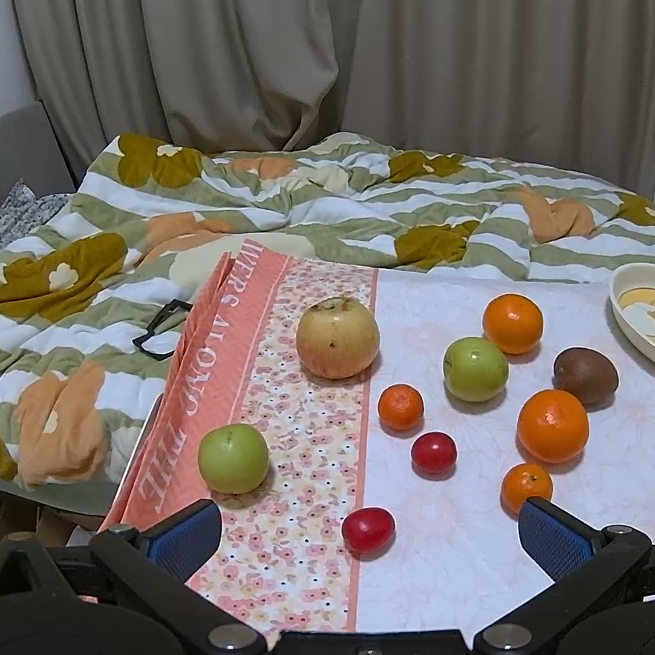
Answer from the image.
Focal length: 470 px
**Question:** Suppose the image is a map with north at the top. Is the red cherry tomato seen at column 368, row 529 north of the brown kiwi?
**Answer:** no

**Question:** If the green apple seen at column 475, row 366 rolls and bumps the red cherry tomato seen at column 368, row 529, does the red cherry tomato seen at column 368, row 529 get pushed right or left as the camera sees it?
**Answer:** left

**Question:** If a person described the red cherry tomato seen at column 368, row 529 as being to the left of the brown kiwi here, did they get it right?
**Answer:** yes

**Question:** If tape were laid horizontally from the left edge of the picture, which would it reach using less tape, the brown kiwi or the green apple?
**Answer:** the green apple

